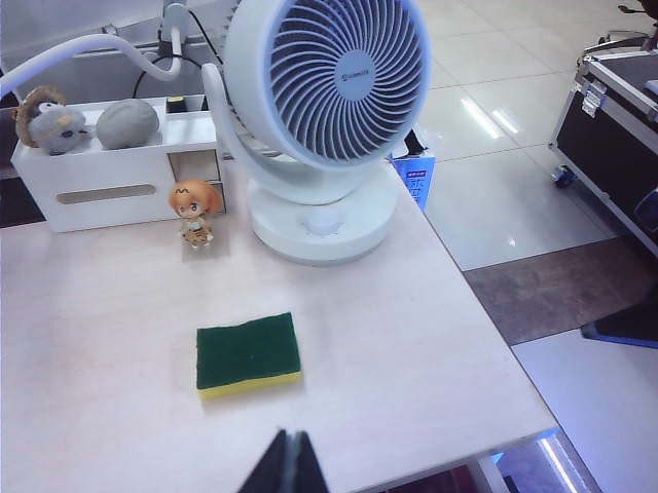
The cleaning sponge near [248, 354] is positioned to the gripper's left.
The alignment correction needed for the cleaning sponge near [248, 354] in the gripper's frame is 8.5 centimeters left and 24.8 centimeters down.
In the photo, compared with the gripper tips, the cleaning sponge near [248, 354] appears higher.
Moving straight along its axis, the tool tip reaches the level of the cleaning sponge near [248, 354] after 30.0 centimeters.
